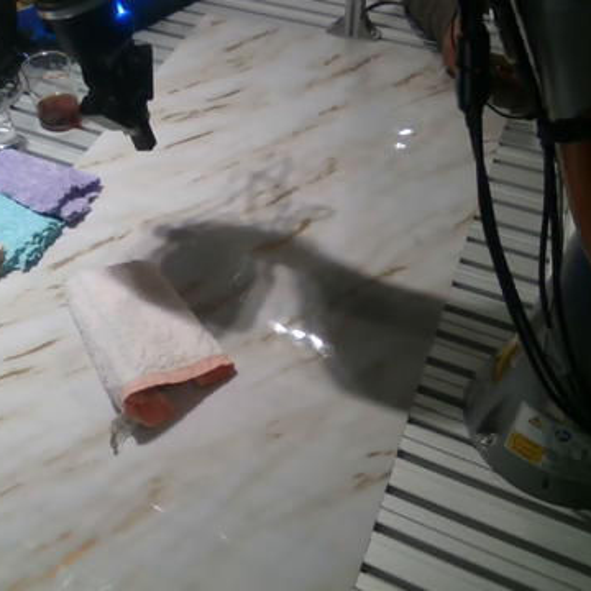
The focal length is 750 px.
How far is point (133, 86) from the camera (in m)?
0.806
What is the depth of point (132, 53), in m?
0.777
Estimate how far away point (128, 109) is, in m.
0.792
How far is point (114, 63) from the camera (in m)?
0.764
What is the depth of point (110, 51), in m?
0.733
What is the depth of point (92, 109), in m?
0.748
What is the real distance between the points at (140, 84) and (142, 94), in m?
0.015
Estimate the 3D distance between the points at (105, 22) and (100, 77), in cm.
5.5
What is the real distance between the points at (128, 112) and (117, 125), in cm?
1.9
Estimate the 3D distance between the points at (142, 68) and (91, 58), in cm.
9.4
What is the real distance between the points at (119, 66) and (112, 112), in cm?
4.6
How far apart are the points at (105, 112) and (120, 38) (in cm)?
7.2
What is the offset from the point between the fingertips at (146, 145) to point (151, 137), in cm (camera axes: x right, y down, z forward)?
0.6, -0.8, -0.6
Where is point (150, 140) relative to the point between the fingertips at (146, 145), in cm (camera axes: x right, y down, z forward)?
0.5, -0.3, -1.4
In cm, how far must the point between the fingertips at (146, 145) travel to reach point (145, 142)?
1.7
